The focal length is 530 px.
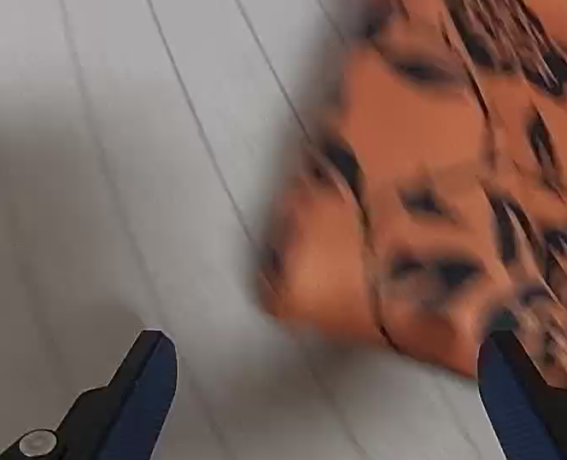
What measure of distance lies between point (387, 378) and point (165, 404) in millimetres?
69

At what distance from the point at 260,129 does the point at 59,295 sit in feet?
0.275

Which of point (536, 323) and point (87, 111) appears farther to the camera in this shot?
point (87, 111)

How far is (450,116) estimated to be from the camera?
15.4cm

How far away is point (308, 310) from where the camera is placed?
0.141 m

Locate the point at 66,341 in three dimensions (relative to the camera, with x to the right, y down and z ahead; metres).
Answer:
(-0.061, 0.031, 0.135)

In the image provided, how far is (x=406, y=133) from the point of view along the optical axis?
0.150m

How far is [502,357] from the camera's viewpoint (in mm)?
96

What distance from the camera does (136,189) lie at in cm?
15.6

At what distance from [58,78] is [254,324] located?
106 millimetres

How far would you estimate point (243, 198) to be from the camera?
162 millimetres

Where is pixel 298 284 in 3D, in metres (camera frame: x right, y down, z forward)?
(0.004, 0.015, 0.140)

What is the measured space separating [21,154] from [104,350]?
0.223ft

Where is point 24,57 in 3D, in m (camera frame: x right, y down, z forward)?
(-0.094, -0.060, 0.165)

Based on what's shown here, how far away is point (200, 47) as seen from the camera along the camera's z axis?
0.180 meters

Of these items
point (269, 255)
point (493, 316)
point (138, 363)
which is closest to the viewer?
point (138, 363)

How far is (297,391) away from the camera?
0.468 feet

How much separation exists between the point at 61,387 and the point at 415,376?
4.03 inches

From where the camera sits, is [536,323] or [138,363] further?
[536,323]

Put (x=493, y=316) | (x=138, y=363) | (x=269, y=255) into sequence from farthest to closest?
(x=269, y=255) → (x=493, y=316) → (x=138, y=363)

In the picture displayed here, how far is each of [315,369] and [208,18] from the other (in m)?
0.132

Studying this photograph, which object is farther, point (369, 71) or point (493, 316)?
point (369, 71)

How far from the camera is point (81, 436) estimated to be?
7.9 cm
